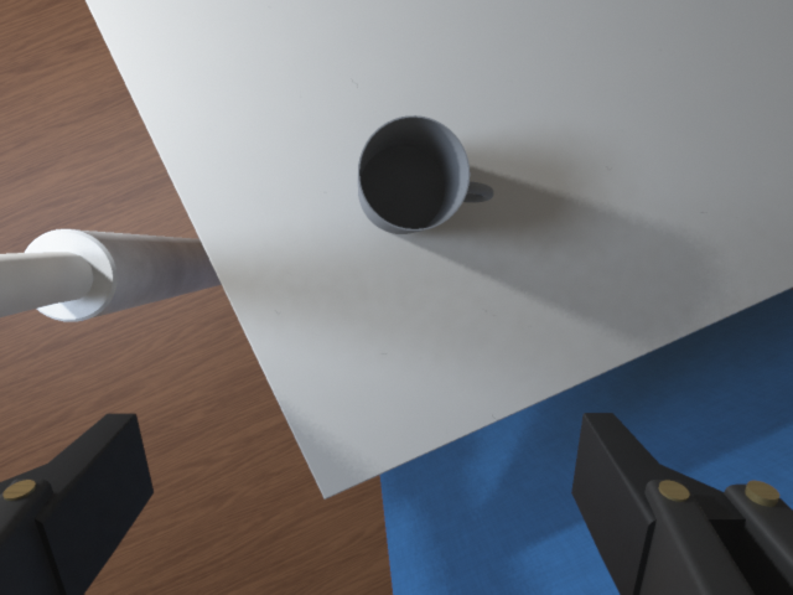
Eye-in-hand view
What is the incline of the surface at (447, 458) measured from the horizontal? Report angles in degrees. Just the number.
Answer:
90
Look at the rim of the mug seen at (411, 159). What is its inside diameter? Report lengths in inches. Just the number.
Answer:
4
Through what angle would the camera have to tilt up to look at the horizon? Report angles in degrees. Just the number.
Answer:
83
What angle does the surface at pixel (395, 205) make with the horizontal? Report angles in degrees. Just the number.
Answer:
0
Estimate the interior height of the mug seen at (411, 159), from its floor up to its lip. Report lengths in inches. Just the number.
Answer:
4
